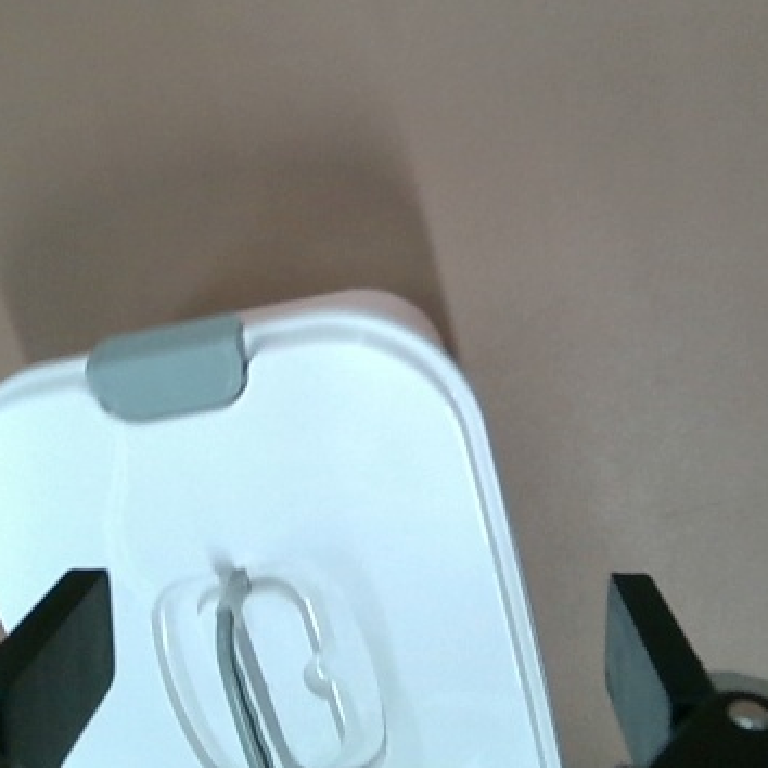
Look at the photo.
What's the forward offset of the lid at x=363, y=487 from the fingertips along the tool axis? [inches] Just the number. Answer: 7.2
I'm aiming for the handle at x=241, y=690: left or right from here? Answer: left
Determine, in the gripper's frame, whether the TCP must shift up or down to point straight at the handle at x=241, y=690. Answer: down
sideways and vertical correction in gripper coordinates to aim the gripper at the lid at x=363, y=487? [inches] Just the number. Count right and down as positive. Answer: (-0.4, 1.2)
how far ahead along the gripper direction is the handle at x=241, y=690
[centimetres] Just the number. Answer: 19.8
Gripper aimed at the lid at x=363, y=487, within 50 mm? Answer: yes
